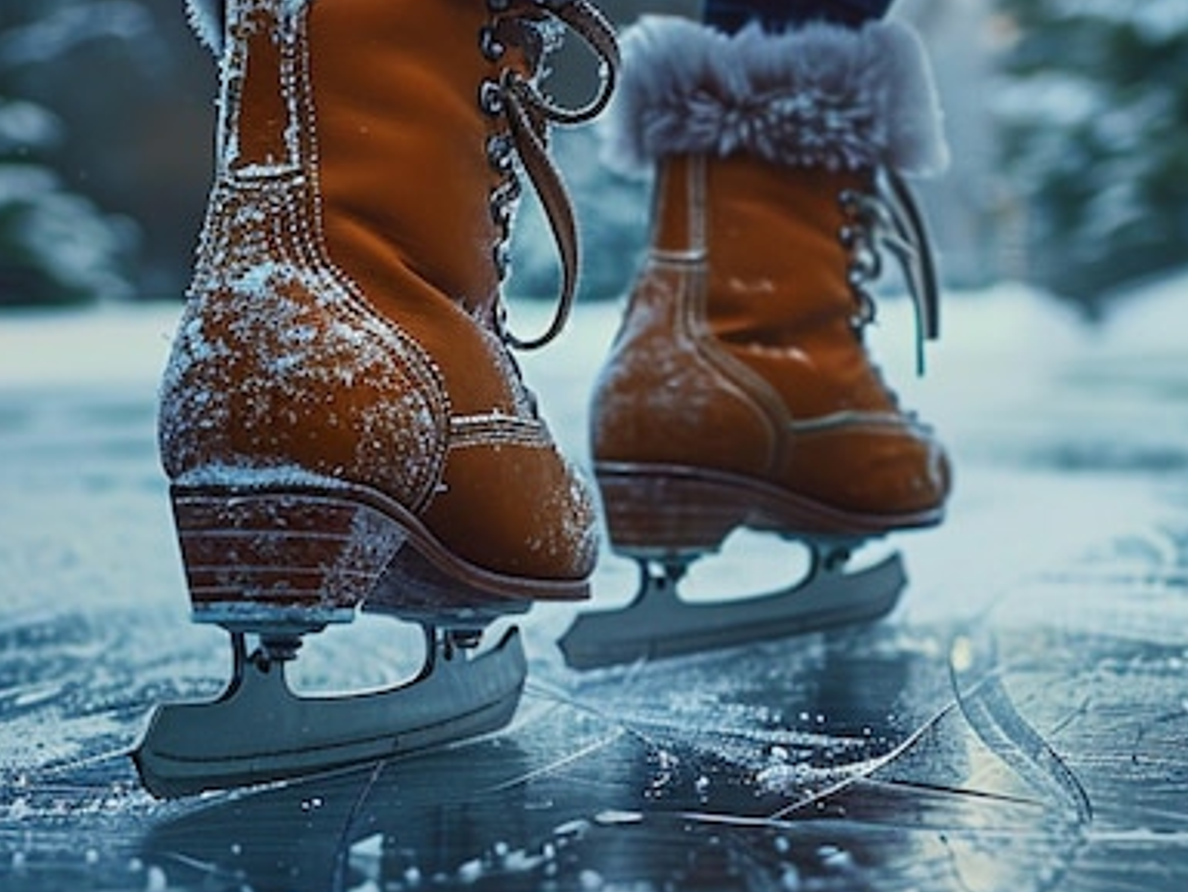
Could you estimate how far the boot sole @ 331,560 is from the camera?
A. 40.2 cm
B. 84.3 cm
B.
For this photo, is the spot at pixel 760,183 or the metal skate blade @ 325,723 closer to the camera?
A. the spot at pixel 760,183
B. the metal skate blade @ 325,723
B.
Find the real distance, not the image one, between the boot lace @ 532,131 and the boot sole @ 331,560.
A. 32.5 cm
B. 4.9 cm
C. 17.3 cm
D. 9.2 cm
C.
